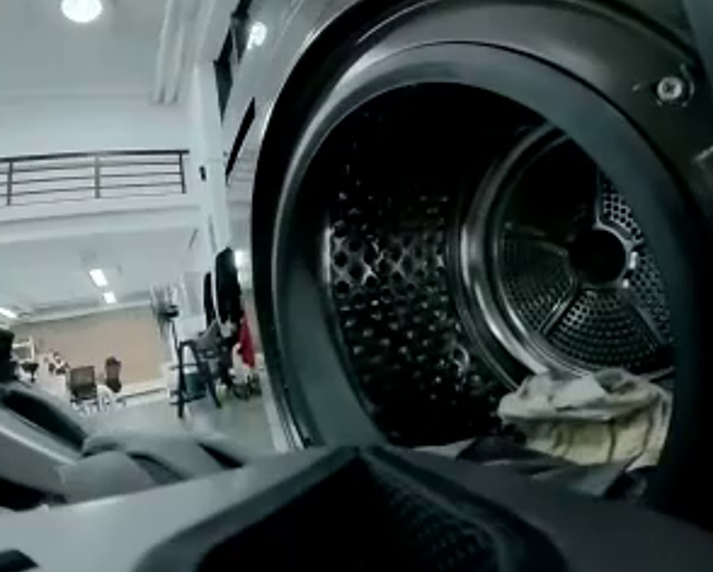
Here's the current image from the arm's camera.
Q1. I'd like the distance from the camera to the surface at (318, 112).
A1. Relative to the camera, the surface at (318, 112) sits at a depth of 30cm.

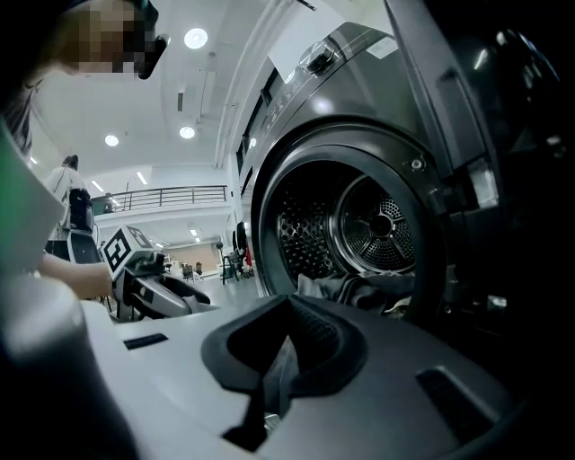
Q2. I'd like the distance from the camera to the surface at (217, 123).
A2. Relative to the camera, the surface at (217, 123) sits at a depth of 368cm.

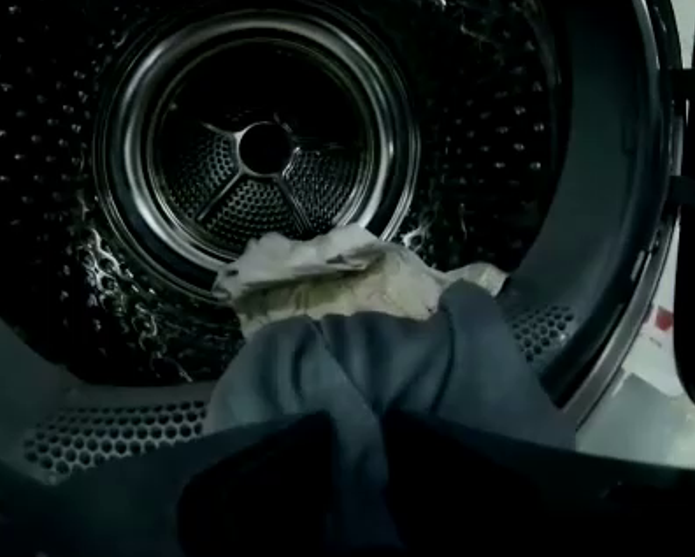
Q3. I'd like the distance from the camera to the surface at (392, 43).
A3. Relative to the camera, the surface at (392, 43) sits at a depth of 38cm.

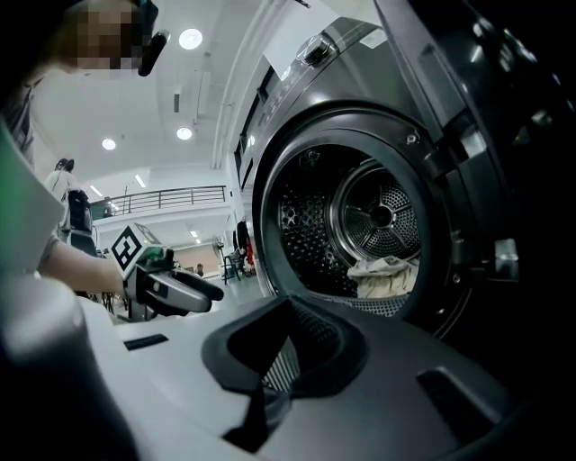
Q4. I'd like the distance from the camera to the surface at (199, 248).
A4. Relative to the camera, the surface at (199, 248) sits at a depth of 476cm.

